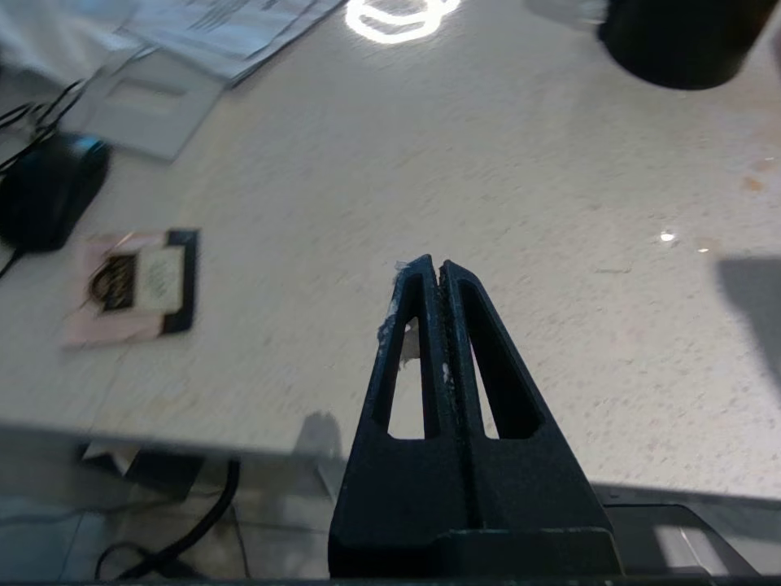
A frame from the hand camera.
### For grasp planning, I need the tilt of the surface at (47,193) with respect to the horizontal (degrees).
10

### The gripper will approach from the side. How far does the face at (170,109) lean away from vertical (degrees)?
88

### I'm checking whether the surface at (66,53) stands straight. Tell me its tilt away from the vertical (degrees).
64

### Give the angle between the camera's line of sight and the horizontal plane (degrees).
61

